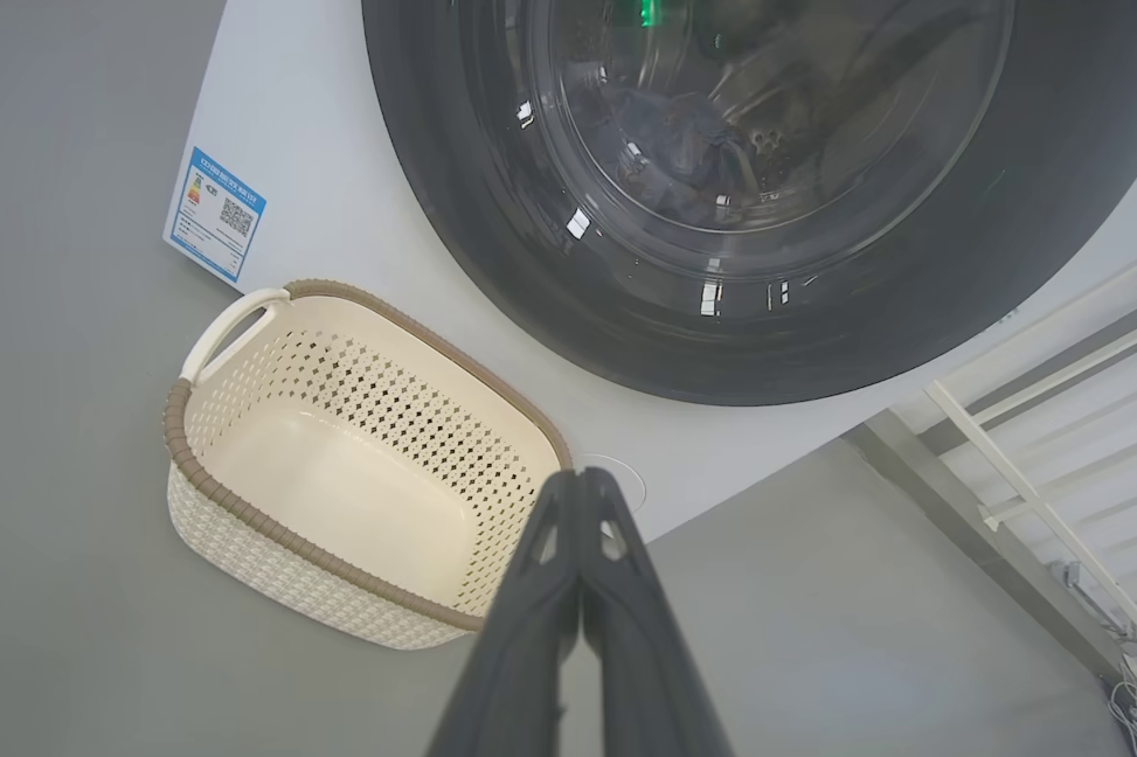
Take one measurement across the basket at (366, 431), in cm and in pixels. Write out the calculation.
True span ≈ 23.7 cm
Opposite edges: (275, 598), (423, 328)
Span in pixels = sqrt((423 - 275)^2 + (598 - 328)^2) = 308 px
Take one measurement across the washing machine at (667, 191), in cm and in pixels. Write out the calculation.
True span ≈ 44.6 cm
Opposite edges: (414, 191), (1125, 191)
Span in pixels = 1125 - 414 = 711 px
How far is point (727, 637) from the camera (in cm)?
74.1
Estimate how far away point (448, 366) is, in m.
0.51
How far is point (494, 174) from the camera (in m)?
0.39
